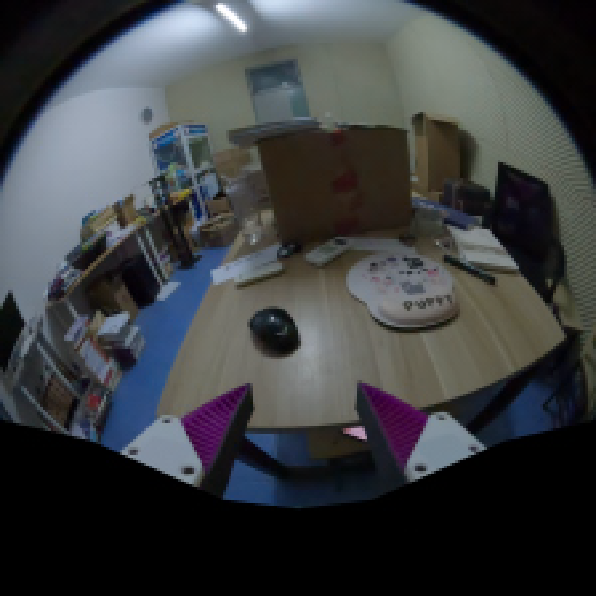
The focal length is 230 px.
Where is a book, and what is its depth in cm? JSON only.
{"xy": [480, 248], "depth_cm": 45.8}
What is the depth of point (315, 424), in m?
0.25
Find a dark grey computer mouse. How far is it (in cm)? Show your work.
Pixel: (275, 328)
Edges: (257, 311), (295, 349)
Apparent span = sqrt((295 - 257)^2 + (349 - 311)^2) = 54 px
True span: about 8.9 cm
Distance = focal length * true span / apparent span = 230 * 8.9 / 54 = 37.9 cm
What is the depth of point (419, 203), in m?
0.73
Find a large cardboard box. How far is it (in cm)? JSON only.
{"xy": [333, 179], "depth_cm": 54.9}
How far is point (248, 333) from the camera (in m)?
0.40
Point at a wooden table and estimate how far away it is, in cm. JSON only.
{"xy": [320, 373], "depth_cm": 31.0}
